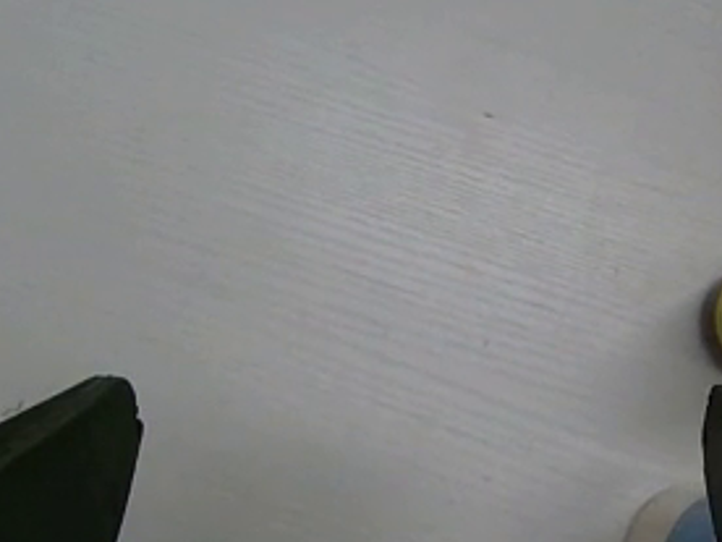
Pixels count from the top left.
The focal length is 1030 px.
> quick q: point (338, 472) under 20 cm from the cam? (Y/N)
N
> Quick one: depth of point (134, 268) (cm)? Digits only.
36.5
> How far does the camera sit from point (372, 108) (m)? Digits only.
0.381
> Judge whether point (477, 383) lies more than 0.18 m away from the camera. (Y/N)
Y
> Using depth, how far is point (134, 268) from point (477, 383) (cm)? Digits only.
12.7
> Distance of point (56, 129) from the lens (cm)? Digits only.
37.1
